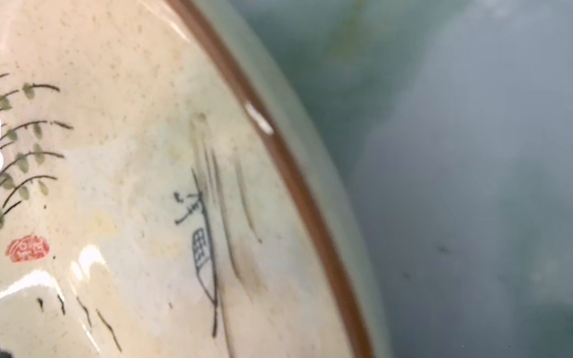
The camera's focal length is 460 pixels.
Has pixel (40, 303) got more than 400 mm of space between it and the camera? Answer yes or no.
no

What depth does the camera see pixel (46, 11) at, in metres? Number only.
0.104

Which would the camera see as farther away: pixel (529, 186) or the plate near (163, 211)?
plate near (163, 211)

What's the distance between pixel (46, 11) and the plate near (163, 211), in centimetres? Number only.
5.8

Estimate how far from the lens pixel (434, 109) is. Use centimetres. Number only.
7.9

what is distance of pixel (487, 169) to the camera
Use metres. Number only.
0.078

